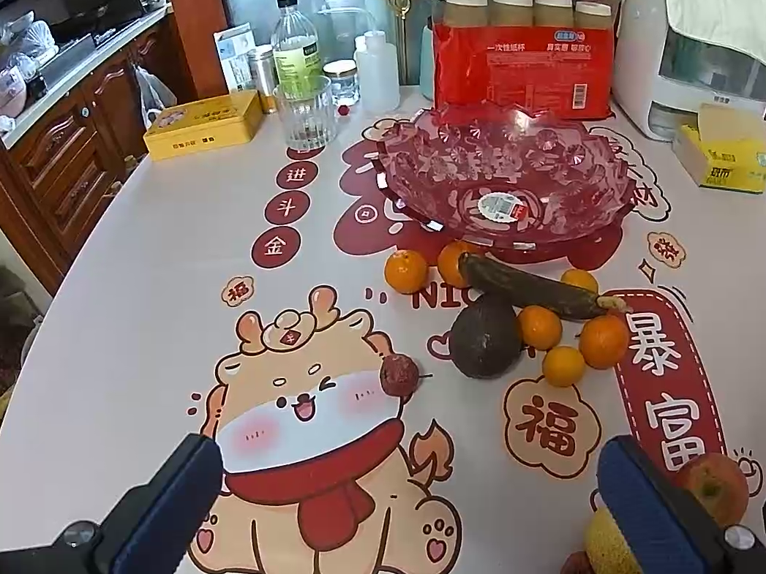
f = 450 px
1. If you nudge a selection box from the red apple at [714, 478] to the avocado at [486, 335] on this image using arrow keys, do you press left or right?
Left
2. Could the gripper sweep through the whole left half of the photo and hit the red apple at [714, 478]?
No
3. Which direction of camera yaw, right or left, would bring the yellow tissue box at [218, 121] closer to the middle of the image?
Left
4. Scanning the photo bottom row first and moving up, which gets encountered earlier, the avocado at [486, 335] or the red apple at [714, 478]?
The red apple
